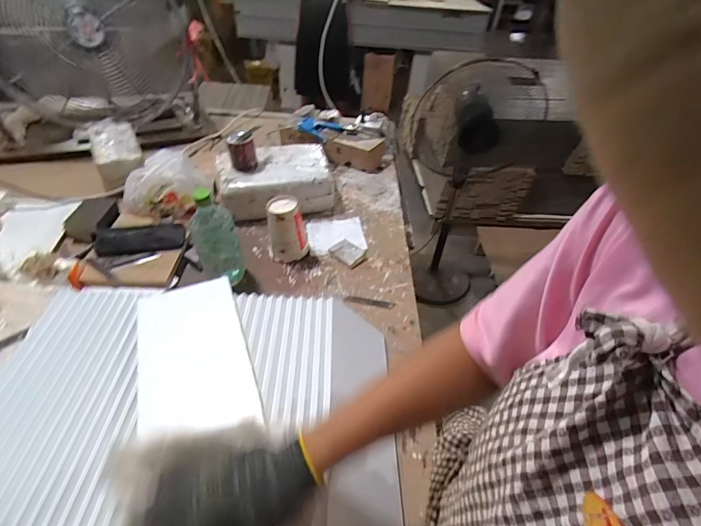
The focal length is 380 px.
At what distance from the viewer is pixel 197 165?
105.5cm

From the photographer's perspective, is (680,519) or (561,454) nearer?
(680,519)

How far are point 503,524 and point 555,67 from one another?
8.070ft

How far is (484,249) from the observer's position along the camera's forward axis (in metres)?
2.04

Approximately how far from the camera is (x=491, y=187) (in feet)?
6.45

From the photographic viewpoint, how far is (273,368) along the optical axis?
498 mm

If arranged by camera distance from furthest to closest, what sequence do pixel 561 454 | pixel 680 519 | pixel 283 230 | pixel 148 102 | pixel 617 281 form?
pixel 148 102 > pixel 283 230 > pixel 617 281 > pixel 561 454 > pixel 680 519

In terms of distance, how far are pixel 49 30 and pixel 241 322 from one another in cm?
97.6

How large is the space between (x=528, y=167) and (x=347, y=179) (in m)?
1.26

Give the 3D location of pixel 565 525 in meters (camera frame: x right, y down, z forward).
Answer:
(0.104, 0.127, 0.184)

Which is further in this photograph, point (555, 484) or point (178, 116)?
point (178, 116)

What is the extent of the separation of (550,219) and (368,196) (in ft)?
5.00

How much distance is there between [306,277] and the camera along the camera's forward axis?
31.56 inches

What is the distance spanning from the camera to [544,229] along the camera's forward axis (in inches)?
81.47

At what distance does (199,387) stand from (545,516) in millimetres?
399

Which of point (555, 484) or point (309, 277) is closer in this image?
point (555, 484)

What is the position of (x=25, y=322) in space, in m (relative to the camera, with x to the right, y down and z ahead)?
(-0.483, 0.088, 0.568)

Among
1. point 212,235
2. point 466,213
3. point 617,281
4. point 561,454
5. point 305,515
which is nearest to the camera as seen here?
point 561,454

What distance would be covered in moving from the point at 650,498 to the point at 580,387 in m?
0.06

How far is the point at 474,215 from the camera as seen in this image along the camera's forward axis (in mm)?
2012

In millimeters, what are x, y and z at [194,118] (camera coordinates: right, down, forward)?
(-509, -471, 1241)

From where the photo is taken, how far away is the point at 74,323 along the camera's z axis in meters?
0.56

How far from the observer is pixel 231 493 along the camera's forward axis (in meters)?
0.33
